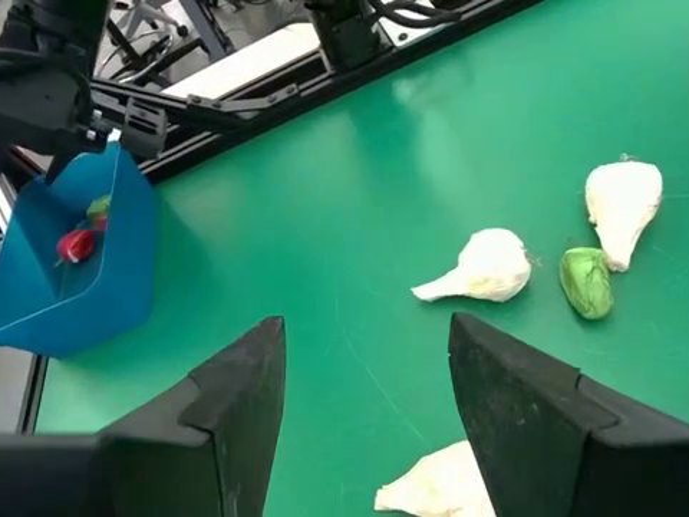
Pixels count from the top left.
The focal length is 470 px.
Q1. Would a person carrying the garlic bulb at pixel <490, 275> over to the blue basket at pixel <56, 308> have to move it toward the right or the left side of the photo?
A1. Left

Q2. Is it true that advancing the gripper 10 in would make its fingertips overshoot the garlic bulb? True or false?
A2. True

